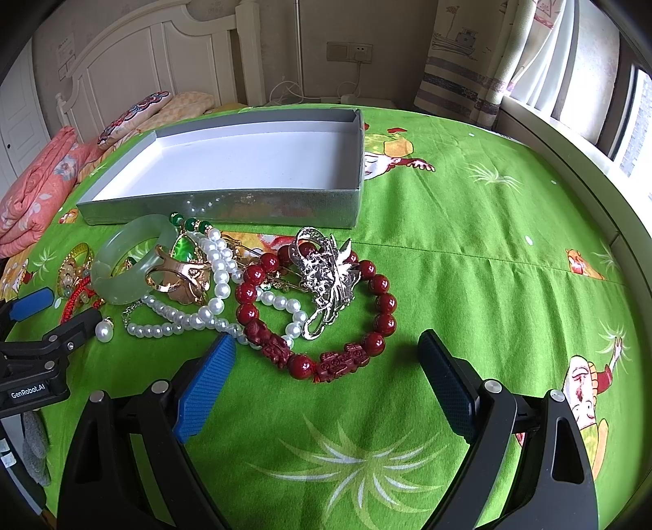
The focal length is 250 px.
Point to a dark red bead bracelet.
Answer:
(379, 302)

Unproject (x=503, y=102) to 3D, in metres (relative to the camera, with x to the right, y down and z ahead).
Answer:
(0.398, -0.379, 0.369)

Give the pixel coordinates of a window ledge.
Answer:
(571,135)

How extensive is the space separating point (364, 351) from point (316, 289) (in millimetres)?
40

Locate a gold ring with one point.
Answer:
[179,277]

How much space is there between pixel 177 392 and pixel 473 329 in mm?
142

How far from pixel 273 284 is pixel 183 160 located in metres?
0.22

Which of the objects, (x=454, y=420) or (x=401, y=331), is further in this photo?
(x=401, y=331)

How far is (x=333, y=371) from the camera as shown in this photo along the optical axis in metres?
0.10

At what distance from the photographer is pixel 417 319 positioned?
127 mm

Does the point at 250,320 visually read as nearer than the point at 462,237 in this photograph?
Yes

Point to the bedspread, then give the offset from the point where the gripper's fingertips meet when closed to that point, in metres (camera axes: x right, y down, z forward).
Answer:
(469, 253), offset (0.095, -0.048, 0.023)

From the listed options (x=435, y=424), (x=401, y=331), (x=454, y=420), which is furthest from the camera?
(x=401, y=331)

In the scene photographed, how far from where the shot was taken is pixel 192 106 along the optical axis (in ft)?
2.41

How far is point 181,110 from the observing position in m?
0.70

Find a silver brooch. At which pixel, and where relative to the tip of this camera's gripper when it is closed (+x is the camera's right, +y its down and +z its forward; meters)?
[330, 277], offset (0.000, -0.032, 0.002)

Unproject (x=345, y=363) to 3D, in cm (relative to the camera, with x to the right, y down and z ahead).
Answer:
(0.8, 4.1, 10.3)

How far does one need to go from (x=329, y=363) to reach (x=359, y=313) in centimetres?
3.6

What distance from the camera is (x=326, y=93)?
0.85 metres

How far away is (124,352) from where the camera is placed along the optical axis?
111mm

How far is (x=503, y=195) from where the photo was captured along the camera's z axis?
19.8 centimetres

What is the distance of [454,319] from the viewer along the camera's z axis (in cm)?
12.5
